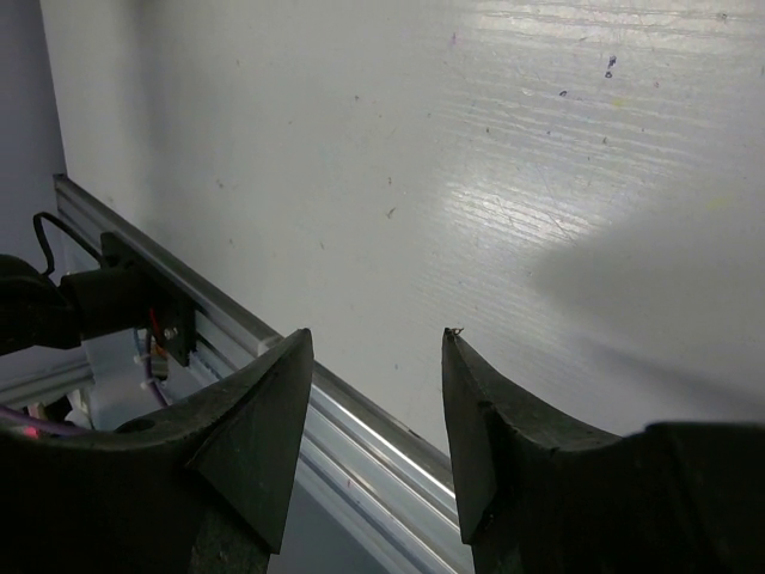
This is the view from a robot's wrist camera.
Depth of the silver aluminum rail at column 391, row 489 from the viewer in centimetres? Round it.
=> Approx. 26cm.
